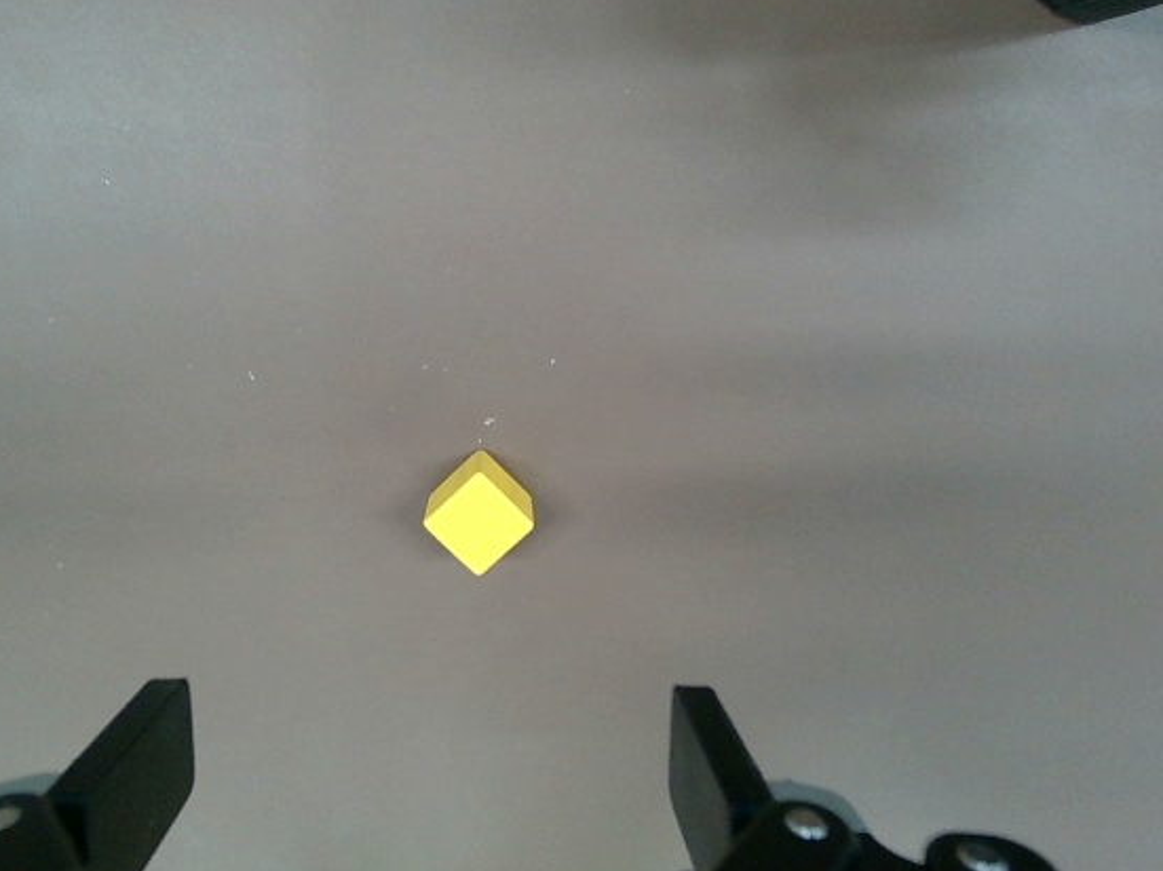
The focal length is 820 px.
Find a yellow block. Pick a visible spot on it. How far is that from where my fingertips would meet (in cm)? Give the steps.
Where the fingertips would meet: at (438, 705), depth ≈ 16.4 cm
Yellow block: at (480, 511), depth ≈ 49.0 cm
Ahead = object depth − fingertip depth = 49.0 − 16.4 = 32.6 cm
Right of the fingertips ≈ 0.3 cm
Down from the fingertips ≈ 0.2 cm
Distance = √(ahead² + right² + down²) = √(32.6² + 0.3² + 0.2²) = 32.6 cm
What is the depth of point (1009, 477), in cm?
53.6
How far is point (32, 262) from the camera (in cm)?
51.0
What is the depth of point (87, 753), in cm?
12.2
